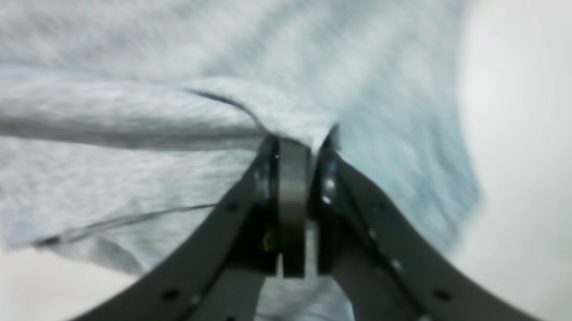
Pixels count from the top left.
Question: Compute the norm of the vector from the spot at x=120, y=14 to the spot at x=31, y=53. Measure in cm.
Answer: 3.8 centimetres

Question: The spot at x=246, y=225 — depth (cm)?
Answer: 8.1 centimetres

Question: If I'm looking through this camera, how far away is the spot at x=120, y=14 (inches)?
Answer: 6.0 inches

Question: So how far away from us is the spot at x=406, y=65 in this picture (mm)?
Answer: 165 millimetres

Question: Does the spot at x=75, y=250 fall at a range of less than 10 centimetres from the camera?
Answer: No

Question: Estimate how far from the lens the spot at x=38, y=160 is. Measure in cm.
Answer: 14.6 centimetres

